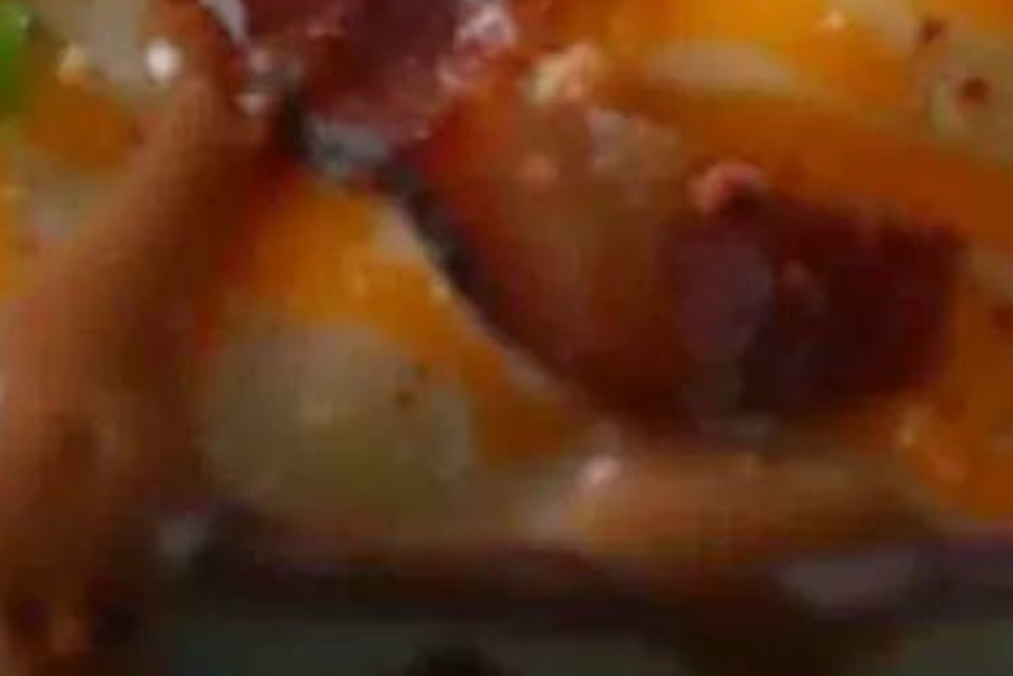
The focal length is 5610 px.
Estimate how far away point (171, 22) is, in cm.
26.5
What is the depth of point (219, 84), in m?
0.262
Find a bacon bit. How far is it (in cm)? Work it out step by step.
Pixel: (674, 267)
Edges: (408, 192), (936, 351)
Apparent size = √((936 - 408)² + (351 - 192)²) = 551 px
True size ≈ 2.5 cm
Distance from the camera = focal length · true size / apparent size = 5610 · 2.5 / 551 = 25.5 cm
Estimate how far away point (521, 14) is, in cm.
26.5
